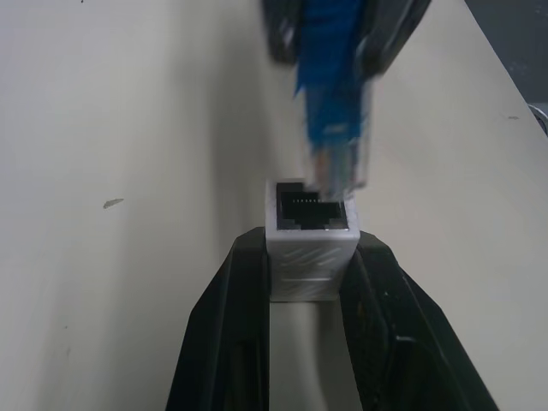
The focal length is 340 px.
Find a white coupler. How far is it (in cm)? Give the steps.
Pixel: (310, 232)
Edges: (266, 241), (359, 239)
Size in pixels = √((359 - 266)² + (241 - 239)²) = 93 px
Physical size ≈ 2.0 cm
Distance from the camera = focal length × physical size / size in pixels = 340 × 2.0 / 93 = 7.3 cm
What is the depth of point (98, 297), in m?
0.100
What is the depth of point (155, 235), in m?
0.110
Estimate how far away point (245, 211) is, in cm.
11.6
